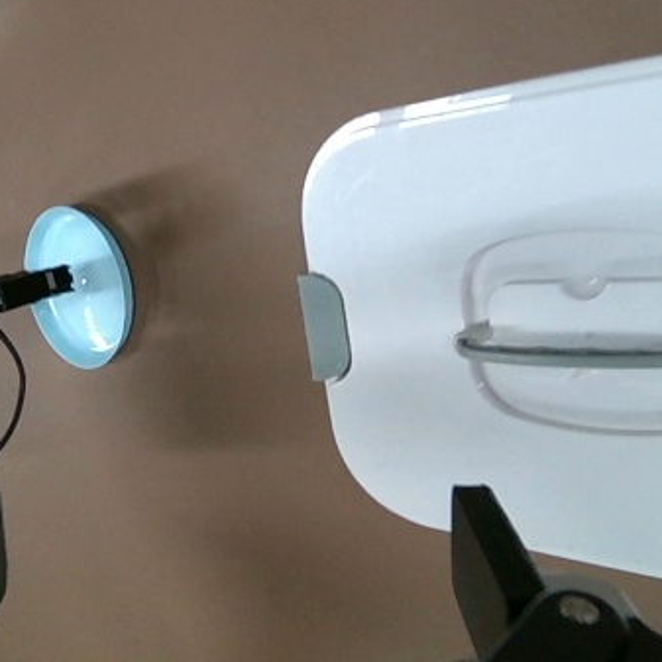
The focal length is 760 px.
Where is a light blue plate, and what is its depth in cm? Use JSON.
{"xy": [87, 321], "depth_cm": 87.3}
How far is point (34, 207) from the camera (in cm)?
91.8
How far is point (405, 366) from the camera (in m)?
0.428
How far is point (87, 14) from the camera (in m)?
0.798
